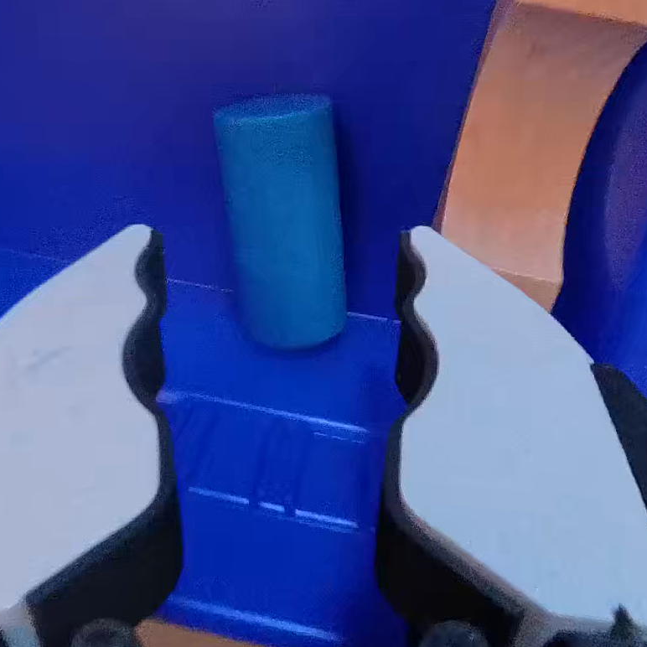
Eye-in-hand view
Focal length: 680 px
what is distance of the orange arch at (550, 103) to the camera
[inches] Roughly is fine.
In camera coordinates, the orange arch at (550, 103) has a depth of 6 inches.
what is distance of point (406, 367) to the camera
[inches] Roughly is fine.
In camera coordinates, point (406, 367) has a depth of 4 inches.
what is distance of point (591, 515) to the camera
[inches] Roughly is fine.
In camera coordinates, point (591, 515) has a depth of 3 inches.
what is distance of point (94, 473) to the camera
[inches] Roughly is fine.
In camera coordinates, point (94, 473) has a depth of 3 inches.
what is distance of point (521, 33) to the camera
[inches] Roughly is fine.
In camera coordinates, point (521, 33) has a depth of 6 inches.
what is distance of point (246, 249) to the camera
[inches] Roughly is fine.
In camera coordinates, point (246, 249) has a depth of 7 inches.
